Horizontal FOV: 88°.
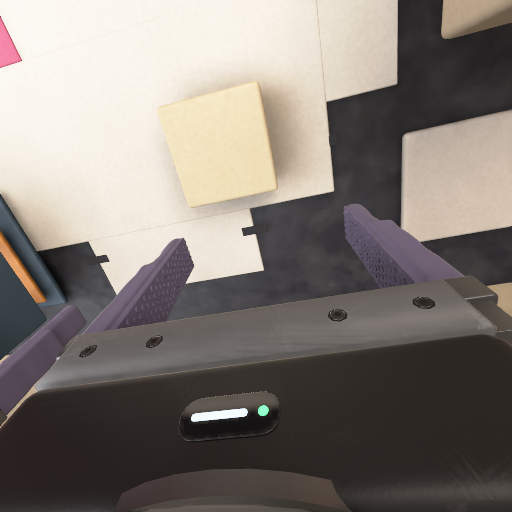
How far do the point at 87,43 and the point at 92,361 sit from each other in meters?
0.350

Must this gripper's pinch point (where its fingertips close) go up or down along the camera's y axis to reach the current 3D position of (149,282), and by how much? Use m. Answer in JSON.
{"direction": "down", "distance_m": 0.026}

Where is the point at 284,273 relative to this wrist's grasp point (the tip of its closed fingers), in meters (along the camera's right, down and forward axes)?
(0.037, 0.039, 0.205)

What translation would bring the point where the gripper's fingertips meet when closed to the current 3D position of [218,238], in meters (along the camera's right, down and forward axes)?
(-0.058, -0.012, 0.181)

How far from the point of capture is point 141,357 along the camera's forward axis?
6.9 cm

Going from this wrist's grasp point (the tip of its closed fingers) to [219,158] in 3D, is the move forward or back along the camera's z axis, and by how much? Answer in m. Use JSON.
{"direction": "forward", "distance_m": 0.077}

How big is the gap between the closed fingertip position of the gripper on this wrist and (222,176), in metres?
0.116

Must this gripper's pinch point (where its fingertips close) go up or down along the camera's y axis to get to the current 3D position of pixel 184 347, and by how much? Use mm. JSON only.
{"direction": "down", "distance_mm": 37}

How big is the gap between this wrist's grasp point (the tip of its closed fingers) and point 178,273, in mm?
63

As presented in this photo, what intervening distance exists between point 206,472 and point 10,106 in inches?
17.21

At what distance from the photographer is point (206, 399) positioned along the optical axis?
0.171ft

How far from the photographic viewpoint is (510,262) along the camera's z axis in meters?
0.366

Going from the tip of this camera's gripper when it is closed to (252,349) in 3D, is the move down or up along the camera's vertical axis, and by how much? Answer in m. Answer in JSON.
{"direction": "down", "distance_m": 0.035}

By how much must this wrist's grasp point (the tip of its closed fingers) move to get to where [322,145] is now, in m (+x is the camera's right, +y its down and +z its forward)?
(0.072, -0.117, 0.123)

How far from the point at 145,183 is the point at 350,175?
0.850 feet

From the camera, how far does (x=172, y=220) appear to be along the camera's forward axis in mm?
357

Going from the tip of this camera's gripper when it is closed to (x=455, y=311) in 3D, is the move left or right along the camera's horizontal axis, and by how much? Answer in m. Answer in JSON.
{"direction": "right", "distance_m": 0.040}

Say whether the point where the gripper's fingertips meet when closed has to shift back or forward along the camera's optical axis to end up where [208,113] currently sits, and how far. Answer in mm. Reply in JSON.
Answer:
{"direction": "forward", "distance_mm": 60}

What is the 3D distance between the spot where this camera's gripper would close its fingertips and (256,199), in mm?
165

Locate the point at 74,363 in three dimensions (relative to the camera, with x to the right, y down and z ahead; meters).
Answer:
(-0.050, 0.030, 0.073)
